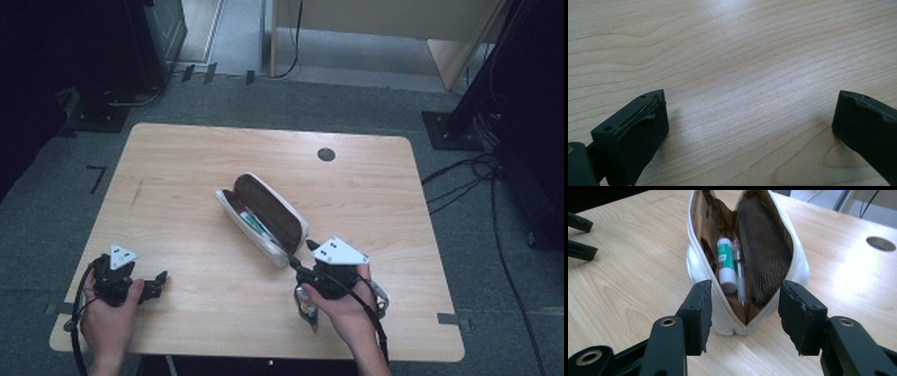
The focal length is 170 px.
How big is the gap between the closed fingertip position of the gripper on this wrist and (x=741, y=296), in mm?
109

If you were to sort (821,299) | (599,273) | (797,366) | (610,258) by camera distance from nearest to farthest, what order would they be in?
(797,366), (821,299), (599,273), (610,258)

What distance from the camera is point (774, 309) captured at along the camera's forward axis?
0.493 feet

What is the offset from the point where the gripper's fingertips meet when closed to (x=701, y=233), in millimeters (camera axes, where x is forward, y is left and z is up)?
(53, 38, 57)

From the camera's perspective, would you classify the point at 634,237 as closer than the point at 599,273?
No

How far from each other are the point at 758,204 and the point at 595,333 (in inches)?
10.29

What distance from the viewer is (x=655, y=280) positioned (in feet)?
0.811

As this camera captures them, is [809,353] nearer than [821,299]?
Yes

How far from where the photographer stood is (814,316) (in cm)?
6.9

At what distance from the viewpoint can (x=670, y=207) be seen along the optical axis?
1.322 ft

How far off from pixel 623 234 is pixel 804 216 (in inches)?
15.35

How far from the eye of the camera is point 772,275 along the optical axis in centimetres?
15.7

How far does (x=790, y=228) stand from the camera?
0.490 feet

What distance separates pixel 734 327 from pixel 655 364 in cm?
13.3

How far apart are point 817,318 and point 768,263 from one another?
0.105 metres

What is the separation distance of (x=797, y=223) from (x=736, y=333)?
0.962 feet

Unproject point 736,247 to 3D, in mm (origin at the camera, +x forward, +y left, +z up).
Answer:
(274, -8, 58)

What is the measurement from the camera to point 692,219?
0.159m

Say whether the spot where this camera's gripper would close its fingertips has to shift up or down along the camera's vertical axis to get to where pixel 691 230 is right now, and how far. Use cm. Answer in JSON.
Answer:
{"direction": "up", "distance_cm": 5.3}

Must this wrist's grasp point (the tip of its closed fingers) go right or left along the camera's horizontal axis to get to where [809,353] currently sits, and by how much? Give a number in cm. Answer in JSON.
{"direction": "right", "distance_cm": 2.6}

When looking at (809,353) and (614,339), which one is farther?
(614,339)

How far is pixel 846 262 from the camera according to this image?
284 mm

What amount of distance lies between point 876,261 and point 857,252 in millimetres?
31

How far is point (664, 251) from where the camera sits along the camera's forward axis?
292mm

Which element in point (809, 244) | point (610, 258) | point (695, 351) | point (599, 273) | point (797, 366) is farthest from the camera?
point (809, 244)

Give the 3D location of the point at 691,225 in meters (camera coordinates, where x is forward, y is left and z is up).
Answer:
(0.147, 0.036, 0.051)

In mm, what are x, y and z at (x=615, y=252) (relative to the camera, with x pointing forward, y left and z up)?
(287, 199, 52)
